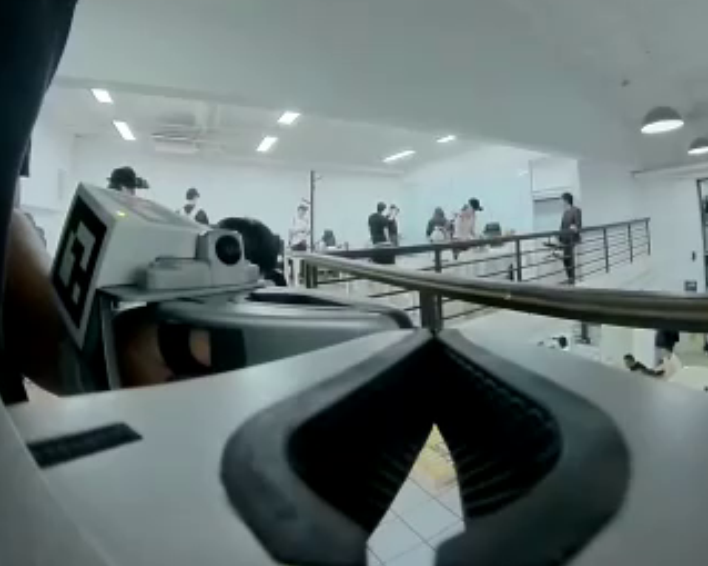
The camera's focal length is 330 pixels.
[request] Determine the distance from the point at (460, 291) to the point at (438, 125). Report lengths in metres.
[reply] Estimated: 2.437 m.
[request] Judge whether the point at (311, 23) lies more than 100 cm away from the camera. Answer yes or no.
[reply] Yes.
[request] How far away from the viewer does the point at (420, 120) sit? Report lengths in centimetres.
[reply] Its depth is about 283.5 cm.
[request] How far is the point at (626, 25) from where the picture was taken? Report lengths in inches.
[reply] That's 82.9 in.
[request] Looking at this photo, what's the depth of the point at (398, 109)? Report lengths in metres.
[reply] Somewhere near 2.722 m.
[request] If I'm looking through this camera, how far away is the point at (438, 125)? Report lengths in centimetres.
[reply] That's 290.2 cm.
